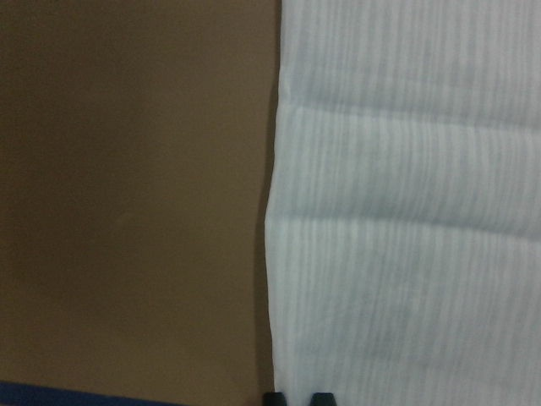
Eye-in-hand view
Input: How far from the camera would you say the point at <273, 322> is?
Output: Around 6.0 inches.
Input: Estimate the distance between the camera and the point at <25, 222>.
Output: Estimated at 6.1 inches.
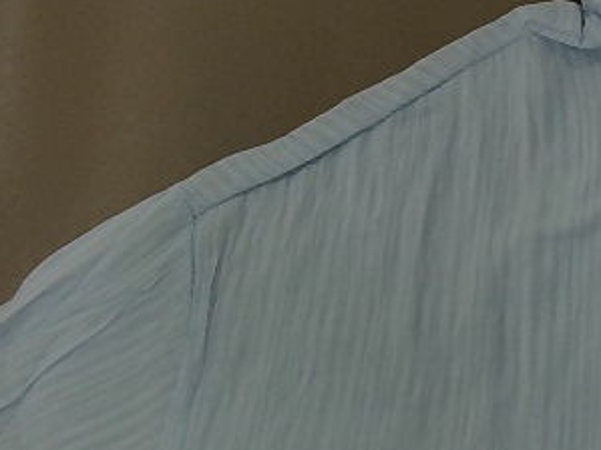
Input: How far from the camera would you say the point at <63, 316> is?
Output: Around 13.8 inches.
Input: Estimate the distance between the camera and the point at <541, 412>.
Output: Estimated at 10.5 inches.
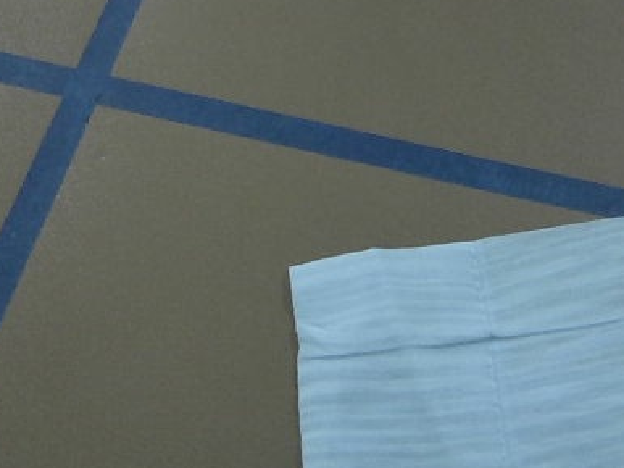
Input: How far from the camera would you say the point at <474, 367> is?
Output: Around 7.3 inches.
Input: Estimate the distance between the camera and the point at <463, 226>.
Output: Estimated at 7.8 inches.
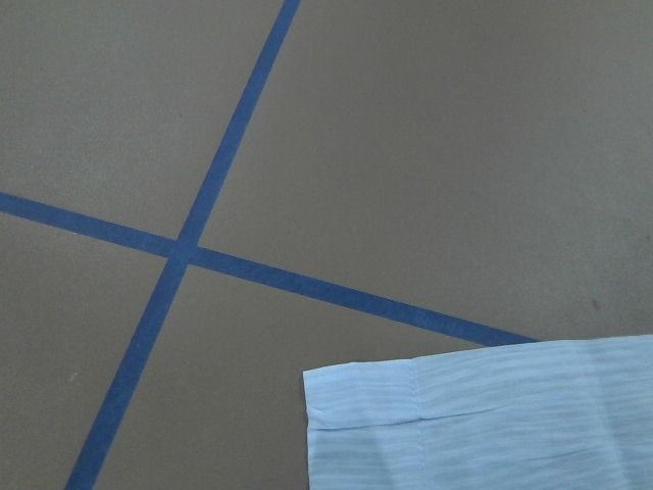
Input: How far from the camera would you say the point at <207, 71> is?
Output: Around 11.0 inches.
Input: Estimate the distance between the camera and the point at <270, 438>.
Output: Estimated at 7.6 inches.
